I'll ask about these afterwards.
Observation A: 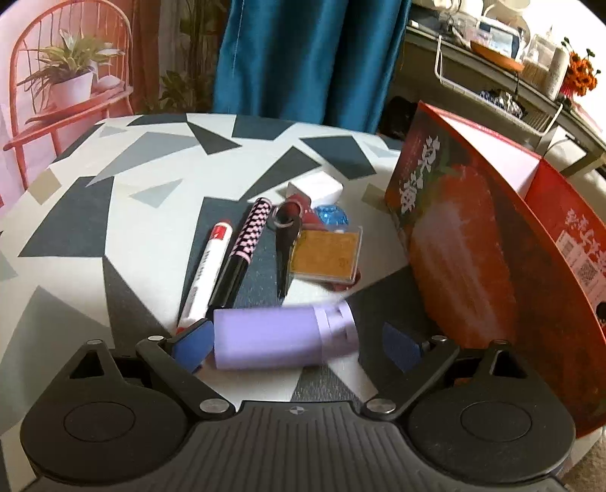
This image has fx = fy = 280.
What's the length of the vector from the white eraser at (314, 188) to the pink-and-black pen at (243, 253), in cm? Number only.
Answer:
10.8
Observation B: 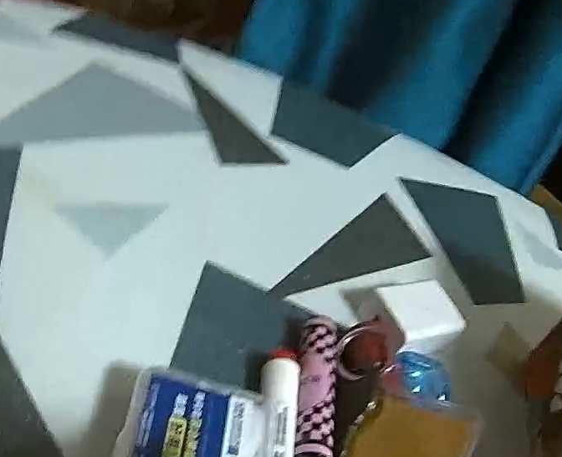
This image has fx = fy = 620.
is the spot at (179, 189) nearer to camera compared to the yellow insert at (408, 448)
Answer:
no
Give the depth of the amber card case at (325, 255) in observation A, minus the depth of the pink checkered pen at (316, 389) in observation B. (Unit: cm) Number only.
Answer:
-4.8
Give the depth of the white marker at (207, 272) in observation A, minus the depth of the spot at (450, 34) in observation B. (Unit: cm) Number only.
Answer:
-29.7
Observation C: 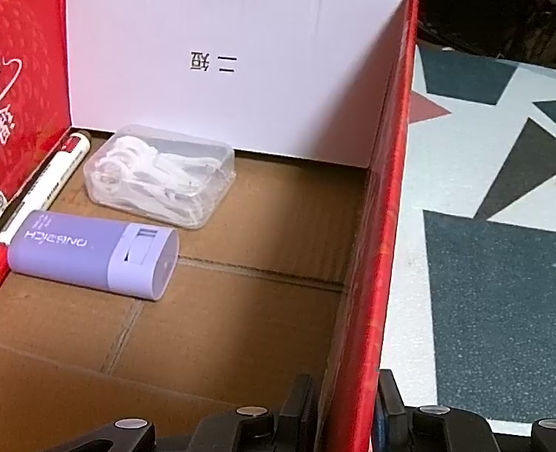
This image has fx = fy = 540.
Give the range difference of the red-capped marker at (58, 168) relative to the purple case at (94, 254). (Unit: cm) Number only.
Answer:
6.4
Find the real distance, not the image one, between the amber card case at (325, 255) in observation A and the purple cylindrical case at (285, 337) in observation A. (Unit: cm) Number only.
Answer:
8.3
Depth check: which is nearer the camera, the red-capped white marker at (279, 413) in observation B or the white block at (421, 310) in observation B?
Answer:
red-capped white marker
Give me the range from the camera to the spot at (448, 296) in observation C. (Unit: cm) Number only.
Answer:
28.1
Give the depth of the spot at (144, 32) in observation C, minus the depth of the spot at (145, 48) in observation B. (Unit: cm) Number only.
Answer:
-17.4
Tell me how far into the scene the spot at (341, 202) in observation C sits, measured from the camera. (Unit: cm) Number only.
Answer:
32.1
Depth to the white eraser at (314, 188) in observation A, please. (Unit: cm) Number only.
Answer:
27.5
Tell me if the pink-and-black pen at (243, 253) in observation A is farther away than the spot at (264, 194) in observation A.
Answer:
no
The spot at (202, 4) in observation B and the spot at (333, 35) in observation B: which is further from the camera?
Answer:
spot at (202, 4) in observation B
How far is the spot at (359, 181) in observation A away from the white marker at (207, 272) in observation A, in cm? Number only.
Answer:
23.6
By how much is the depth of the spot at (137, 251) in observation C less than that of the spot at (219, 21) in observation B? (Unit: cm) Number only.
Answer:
98.9
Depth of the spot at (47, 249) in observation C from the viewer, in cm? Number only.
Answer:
26.2
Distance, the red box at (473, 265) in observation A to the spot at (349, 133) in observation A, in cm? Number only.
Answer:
38.7
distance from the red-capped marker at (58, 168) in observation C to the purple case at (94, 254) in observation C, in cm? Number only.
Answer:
9.3
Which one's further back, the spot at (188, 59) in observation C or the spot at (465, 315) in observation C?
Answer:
spot at (188, 59) in observation C
